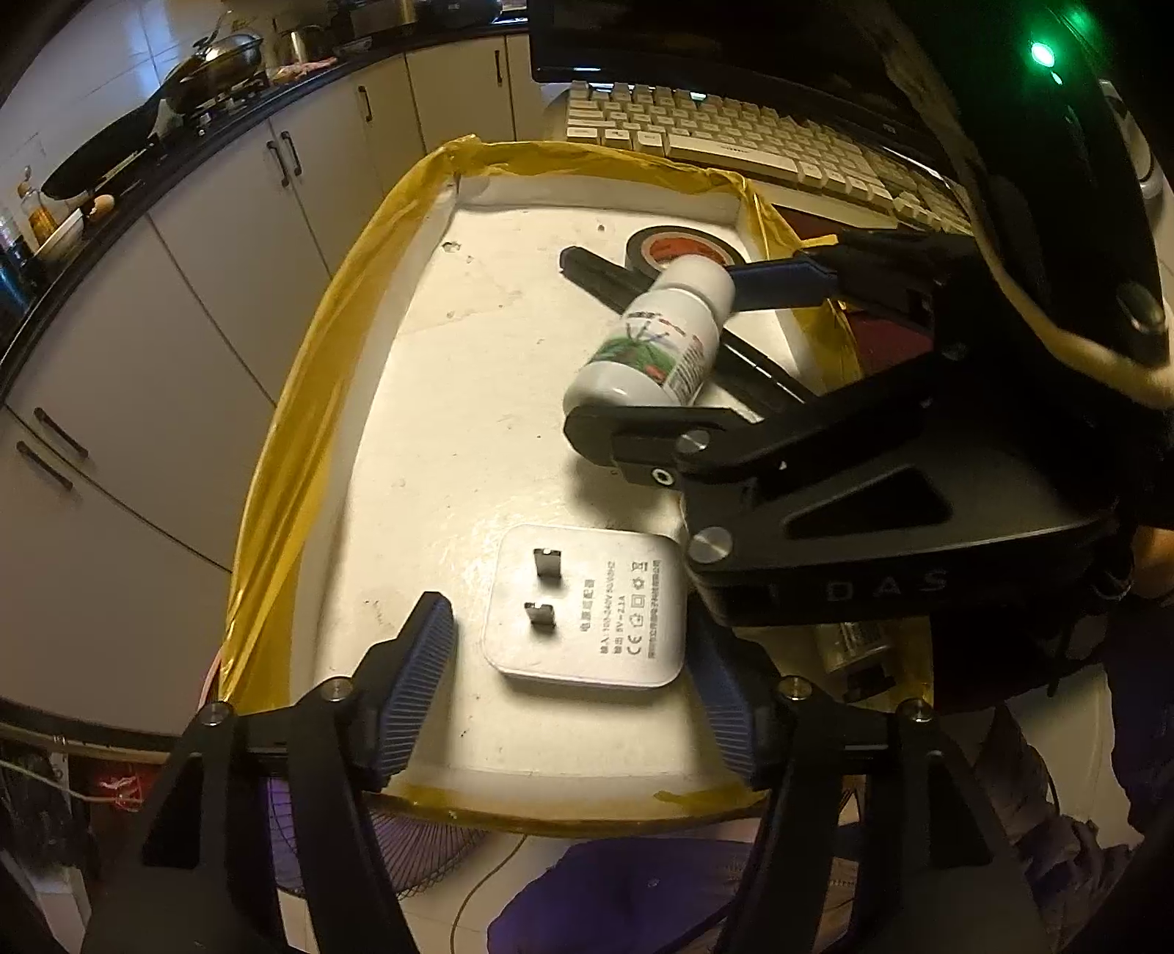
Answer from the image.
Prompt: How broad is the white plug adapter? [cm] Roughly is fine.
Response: 5cm.

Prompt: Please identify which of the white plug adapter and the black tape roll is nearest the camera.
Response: The white plug adapter.

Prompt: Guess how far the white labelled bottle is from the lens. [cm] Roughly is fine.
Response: 12cm.

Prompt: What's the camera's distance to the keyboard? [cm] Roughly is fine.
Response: 26cm.

